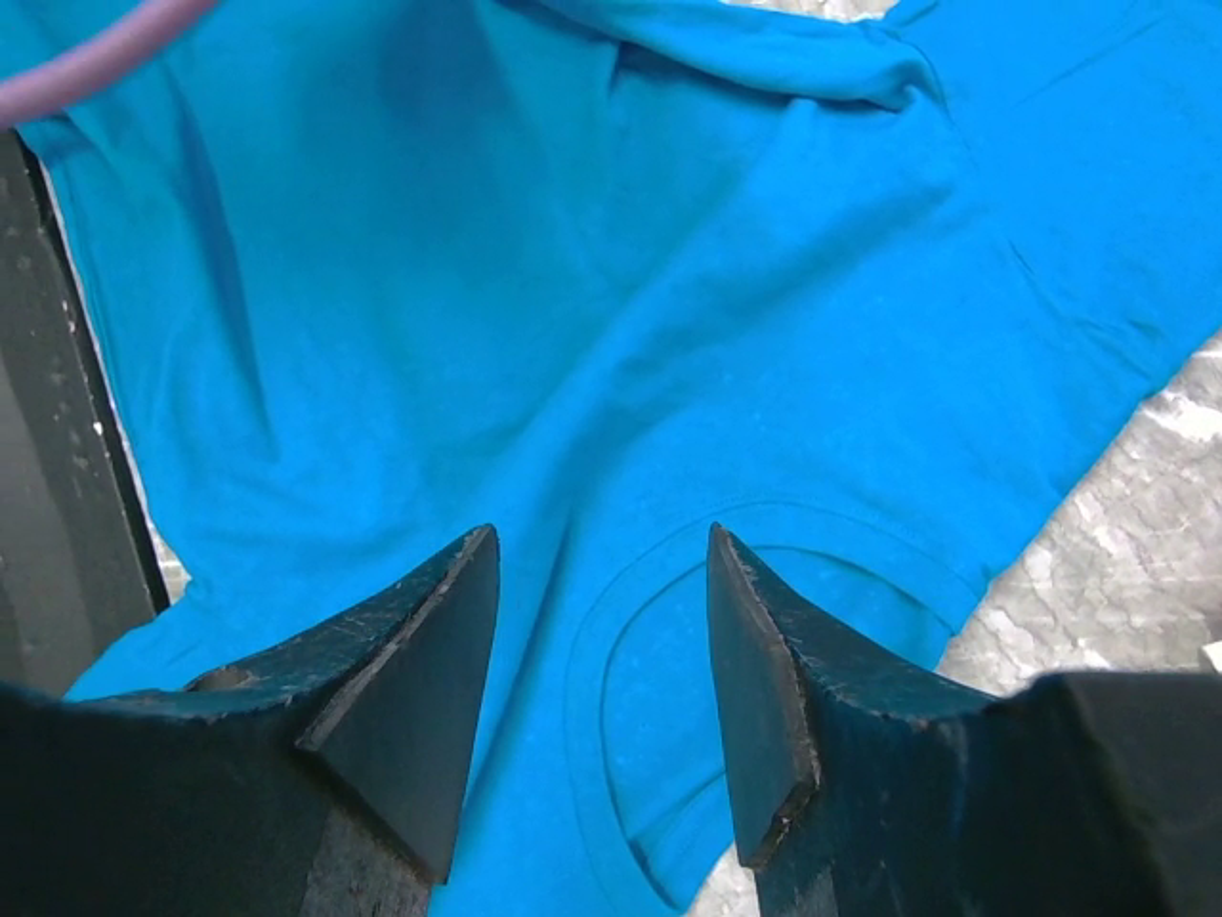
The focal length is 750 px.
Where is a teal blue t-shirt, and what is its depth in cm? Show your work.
Location: (600, 277)
Edge pixels: (138, 458), (1096, 458)
Size in pixels = 1096 - 138 = 958 px
Physical size: about 40.4 cm
Distance from the camera = focal length * physical size / size in pixels = 750 * 40.4 / 958 = 31.6 cm
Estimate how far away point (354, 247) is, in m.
0.340
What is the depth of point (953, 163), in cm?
30.9
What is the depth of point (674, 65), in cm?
32.9
